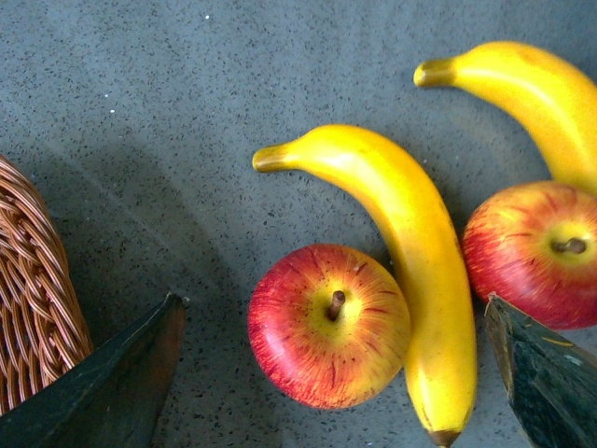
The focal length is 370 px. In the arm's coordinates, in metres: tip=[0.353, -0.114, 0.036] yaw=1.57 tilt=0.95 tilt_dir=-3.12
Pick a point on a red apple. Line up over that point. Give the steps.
Red apple: pixel (330, 317)
Going straight down, the gripper lands at: (320, 337)
Offset right in the image ≈ 0.006 m
Offset up in the image ≈ 0.010 m
Image right, in the arm's axes = (cos(yaw), sin(yaw)) = (cos(1.57), sin(1.57)) = (0.001, 1.000)
Image up, in the arm's axes = (-sin(yaw), cos(yaw)) = (-1.000, 0.001)
Move = offset right × image right + offset up × image up = 0.006 × (0.001, 1.000) + 0.010 × (-1.000, 0.001) = (-0.010, 0.006) m
Goal = tip + move = (0.353, -0.114) + (-0.010, 0.006) = (0.343, -0.108) m
Distance to move = √((-0.010)² + 0.006²) = 0.012 m
Lined up before moving (within 0.02 m)? 0.012 < 0.02, so yes
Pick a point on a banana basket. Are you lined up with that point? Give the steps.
Banana basket: pixel (44, 331)
Going straight down, the gripper lands at: (320, 337)
Offset right in the image ≈ -0.106 m
Offset up in the image ≈ -0.001 m
Image right, in the arm's axes = (cos(yaw), sin(yaw)) = (cos(1.57), sin(1.57)) = (0.001, 1.000)
Image up, in the arm's axes = (-sin(yaw), cos(yaw)) = (-1.000, 0.001)
Move = offset right × image right + offset up × image up = -0.106 × (0.001, 1.000) + (-0.001) × (-1.000, 0.001) = (0.001, -0.106) m
Goal = tip + move = (0.353, -0.114) + (0.001, -0.106) = (0.354, -0.220) m
Distance to move = √(0.001² + (-0.106)²) = 0.106 m
Lined up (within 0.02 m)? 0.106 ≥ 0.02, so no
